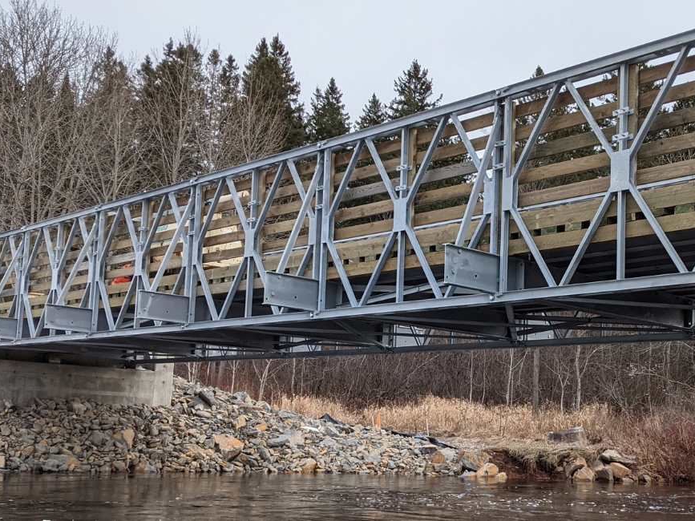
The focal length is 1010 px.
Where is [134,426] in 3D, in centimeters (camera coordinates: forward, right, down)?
(2966, -608, 478)

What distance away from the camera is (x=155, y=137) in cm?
4865

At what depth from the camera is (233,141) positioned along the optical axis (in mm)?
46369

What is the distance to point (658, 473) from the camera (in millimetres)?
29263

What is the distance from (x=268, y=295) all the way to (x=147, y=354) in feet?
48.4

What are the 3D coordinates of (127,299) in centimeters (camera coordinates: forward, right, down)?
(2064, -437, 78)

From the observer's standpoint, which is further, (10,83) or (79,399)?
(10,83)

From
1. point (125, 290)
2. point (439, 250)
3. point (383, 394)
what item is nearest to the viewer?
point (439, 250)

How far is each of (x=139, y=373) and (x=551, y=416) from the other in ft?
47.5

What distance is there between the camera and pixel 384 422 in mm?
39279

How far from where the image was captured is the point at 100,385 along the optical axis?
3050cm

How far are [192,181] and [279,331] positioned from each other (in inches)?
135

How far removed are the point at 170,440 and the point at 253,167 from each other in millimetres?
13732

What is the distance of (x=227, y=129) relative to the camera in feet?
152

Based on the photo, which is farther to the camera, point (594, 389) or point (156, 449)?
point (594, 389)

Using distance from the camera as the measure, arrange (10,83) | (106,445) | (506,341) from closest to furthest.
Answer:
(506,341), (106,445), (10,83)

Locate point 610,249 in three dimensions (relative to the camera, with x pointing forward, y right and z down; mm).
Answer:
(12589, 3353, -138)

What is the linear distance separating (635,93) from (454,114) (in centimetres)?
292

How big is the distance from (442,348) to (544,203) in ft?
16.4

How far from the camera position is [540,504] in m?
21.1

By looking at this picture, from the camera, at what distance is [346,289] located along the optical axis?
15128 millimetres

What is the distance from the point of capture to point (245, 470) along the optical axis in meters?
29.5

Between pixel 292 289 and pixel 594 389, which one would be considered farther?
pixel 594 389
